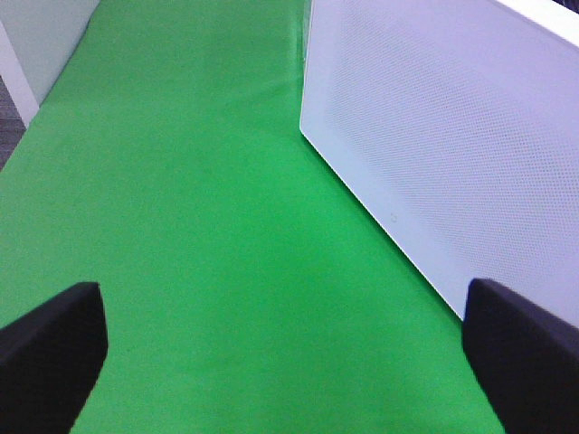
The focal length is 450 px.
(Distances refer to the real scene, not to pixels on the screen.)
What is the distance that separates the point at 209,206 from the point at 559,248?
12.42 inches

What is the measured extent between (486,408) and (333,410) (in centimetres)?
11.7

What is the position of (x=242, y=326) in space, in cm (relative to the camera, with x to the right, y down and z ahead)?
(-3.9, 11.1, 38.1)

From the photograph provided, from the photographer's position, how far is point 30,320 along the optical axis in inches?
3.74

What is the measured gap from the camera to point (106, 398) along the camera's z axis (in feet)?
1.119

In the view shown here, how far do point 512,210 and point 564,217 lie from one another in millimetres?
35

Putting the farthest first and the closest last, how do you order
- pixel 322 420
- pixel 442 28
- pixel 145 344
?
pixel 145 344 → pixel 322 420 → pixel 442 28

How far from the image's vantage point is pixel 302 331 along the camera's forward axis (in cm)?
38.0

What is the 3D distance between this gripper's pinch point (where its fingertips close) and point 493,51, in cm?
22.8

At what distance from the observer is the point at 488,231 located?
322 mm

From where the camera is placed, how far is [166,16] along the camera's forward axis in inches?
28.90

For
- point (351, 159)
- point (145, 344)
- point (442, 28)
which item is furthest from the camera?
point (351, 159)

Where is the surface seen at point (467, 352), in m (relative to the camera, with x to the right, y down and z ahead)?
(0.049, 0.042, 0.122)

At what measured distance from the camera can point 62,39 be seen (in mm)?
634

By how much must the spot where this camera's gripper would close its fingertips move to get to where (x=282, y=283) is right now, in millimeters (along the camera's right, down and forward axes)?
(-5, 48, 290)

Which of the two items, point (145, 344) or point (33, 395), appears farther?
point (145, 344)

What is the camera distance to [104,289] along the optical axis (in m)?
0.401

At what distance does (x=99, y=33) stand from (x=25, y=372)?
0.711 meters

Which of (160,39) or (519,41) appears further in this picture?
(160,39)

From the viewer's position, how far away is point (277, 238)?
444 mm

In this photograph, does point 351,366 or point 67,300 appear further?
point 351,366

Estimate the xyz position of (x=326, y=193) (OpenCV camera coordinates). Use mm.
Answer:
(42, -5, 487)

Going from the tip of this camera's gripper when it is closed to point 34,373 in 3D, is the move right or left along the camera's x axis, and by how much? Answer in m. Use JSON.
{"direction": "left", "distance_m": 0.050}

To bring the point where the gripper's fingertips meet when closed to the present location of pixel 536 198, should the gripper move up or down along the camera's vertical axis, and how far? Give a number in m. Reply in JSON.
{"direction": "up", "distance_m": 0.031}

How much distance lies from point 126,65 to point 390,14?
431 mm

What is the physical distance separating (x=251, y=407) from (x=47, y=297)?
0.203 meters

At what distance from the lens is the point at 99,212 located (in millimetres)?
459
